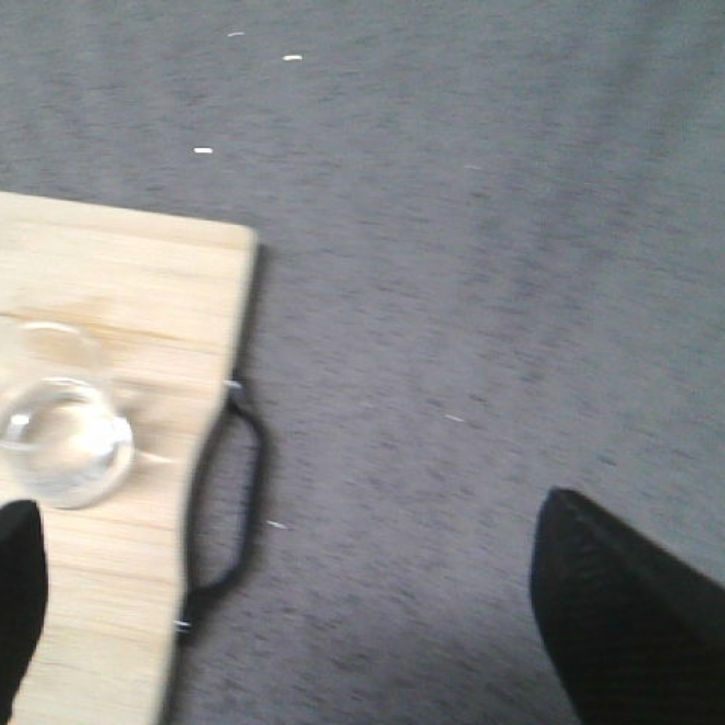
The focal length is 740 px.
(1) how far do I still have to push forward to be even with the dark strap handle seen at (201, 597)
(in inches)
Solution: About 5 inches
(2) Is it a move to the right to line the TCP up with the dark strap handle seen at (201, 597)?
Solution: No
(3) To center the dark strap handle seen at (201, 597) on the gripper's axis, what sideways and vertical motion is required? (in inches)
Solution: 1 inch left, 4 inches down
